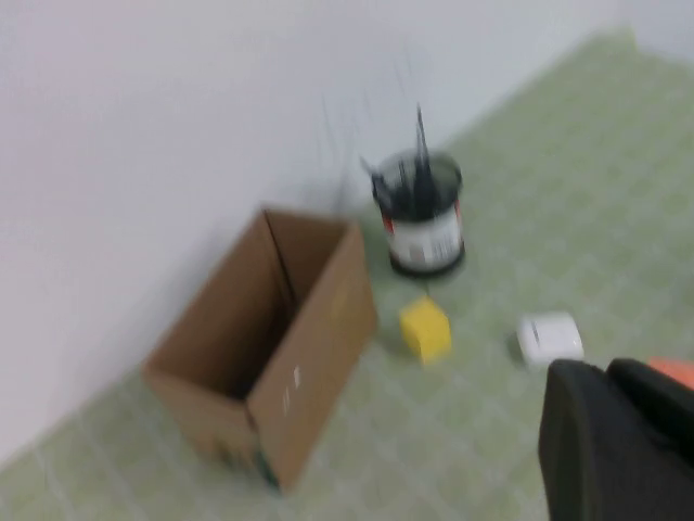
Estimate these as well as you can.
The point at (463, 41) is how far from the camera?
[A] 0.76m
[B] 0.52m
Answer: A
Estimate the true distance between the point at (218, 63) and the point at (108, 172).
[A] 0.13m
[B] 0.06m
Answer: A
So how far away from us is the point at (402, 186) in this picture?
[A] 0.65m
[B] 1.37m
[C] 6.19m
[D] 2.92m
Answer: A
Pick the farther one: the point at (114, 263) or the point at (334, 142).
[A] the point at (334, 142)
[B] the point at (114, 263)
Answer: A
camera to the point at (502, 342) distance pls
[A] 0.62m
[B] 1.05m
Answer: A
Depth of the point at (108, 172) from the viewer?
[A] 0.57m
[B] 5.34m
[C] 1.20m
[D] 2.53m
Answer: A
At what distance from the camera does the point at (218, 63) appear?
[A] 0.28m
[B] 0.58m
Answer: B
